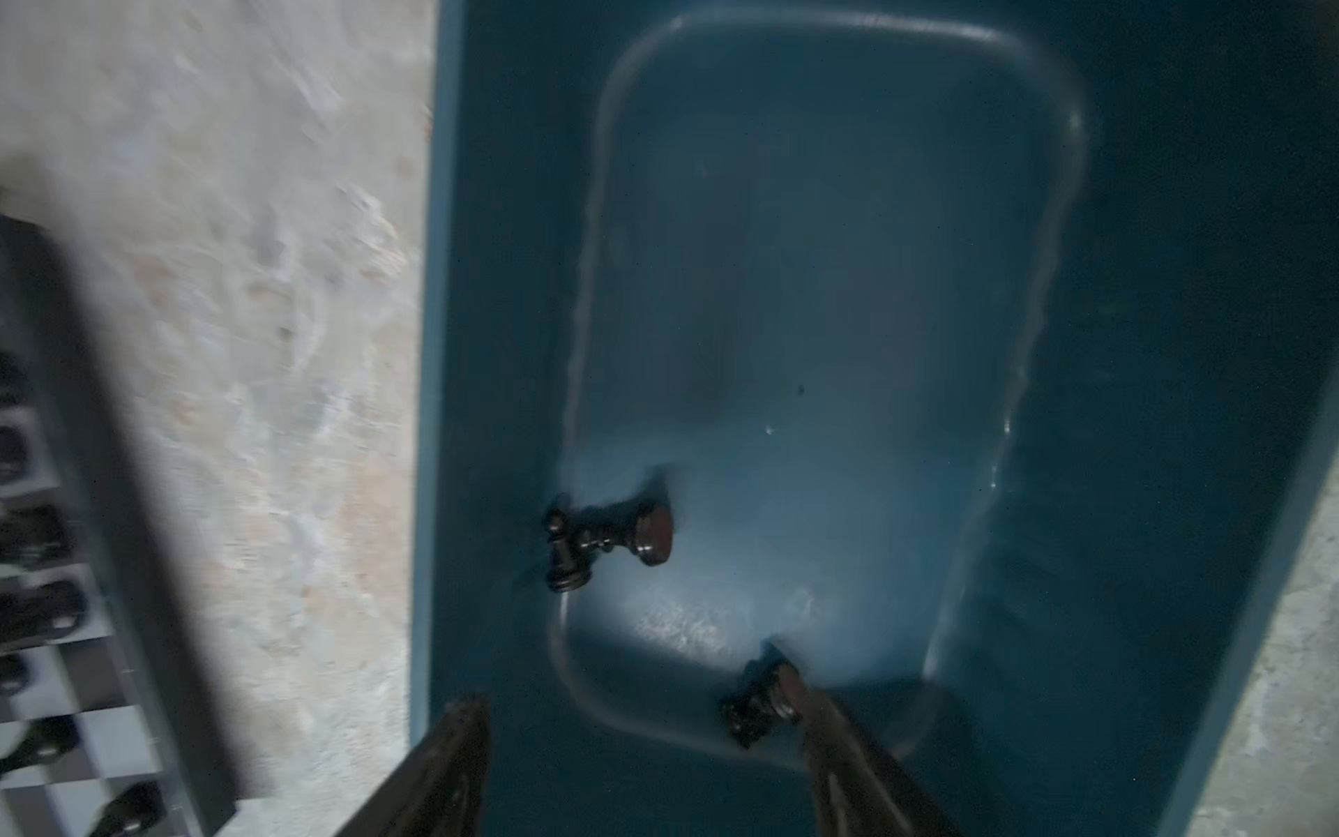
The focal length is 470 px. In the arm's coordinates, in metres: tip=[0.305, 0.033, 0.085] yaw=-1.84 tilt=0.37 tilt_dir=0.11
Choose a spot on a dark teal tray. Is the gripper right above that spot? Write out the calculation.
Dark teal tray: at (508, 290)
Going straight down, the gripper lands at: (669, 577)
Error right in the image ≈ -0.036 m
Error up in the image ≈ 0.085 m
Image right, in the arm's axes = (cos(yaw), sin(yaw)) = (cos(-1.84), sin(-1.84)) = (-0.266, -0.964)
Image up, in the arm's axes = (-sin(yaw), cos(yaw)) = (0.964, -0.266)
Move = error right × image right + error up × image up = -0.036 × (-0.266, -0.964) + 0.085 × (0.964, -0.266) = (0.092, 0.012) m
New position = tip + move = (0.305, 0.033) + (0.092, 0.012) = (0.397, 0.045) m
Length of the move = √(0.092² + 0.012²) = 0.093 m
Lined up (within 0.02 m)? 0.093 ≥ 0.02, so no
